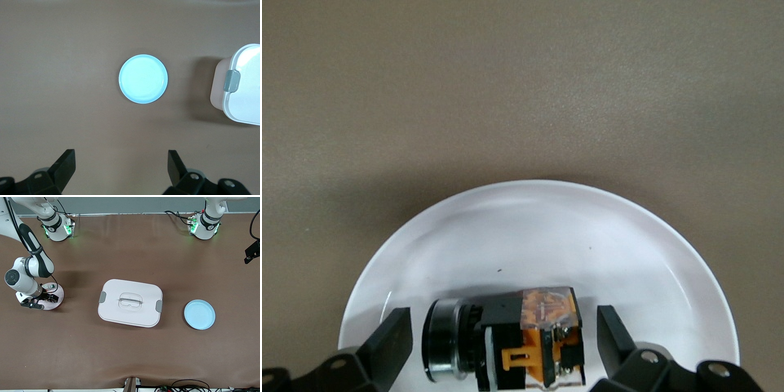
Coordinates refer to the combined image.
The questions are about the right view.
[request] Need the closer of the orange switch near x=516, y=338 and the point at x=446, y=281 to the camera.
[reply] the orange switch near x=516, y=338
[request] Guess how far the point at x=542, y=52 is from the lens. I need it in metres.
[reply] approximately 0.144 m
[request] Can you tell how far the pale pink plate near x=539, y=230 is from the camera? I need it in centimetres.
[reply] approximately 15.0 cm
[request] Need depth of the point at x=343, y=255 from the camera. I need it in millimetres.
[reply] approximately 160 mm
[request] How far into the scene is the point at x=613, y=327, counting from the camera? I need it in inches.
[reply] approximately 4.9 in
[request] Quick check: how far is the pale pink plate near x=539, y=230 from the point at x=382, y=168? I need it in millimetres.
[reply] approximately 82 mm
